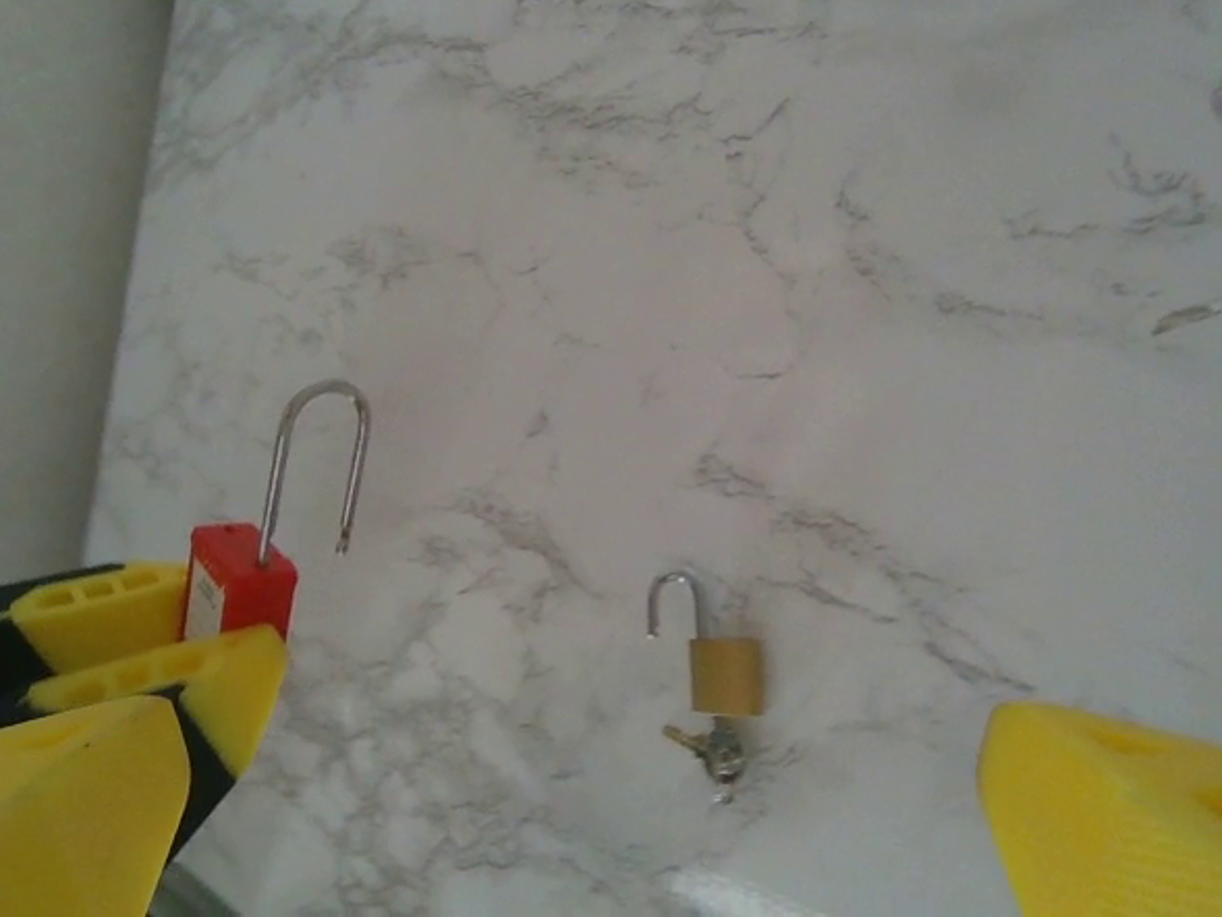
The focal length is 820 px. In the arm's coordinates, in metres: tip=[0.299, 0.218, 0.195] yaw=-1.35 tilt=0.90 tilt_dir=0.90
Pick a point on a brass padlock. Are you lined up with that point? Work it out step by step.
Brass padlock: pixel (727, 662)
Where the gripper would land if lowered vertically: (981, 668)
Gap right in the image ≈ -0.075 m
Gap up in the image ≈ -0.001 m
Image right, in the arm's axes = (cos(yaw), sin(yaw)) = (cos(-1.35), sin(-1.35)) = (0.219, -0.976)
Image up, in the arm's axes = (-sin(yaw), cos(yaw)) = (0.976, 0.219)
Move = gap right × image right + gap up × image up = -0.075 × (0.219, -0.976) + (-0.001) × (0.976, 0.219) = (-0.017, 0.073) m
New position = tip + move = (0.299, 0.218) + (-0.017, 0.073) = (0.282, 0.291) m
Distance to move = √((-0.017)² + 0.073²) = 0.075 m
Lined up (within 0.02 m)? 0.075 ≥ 0.02, so no
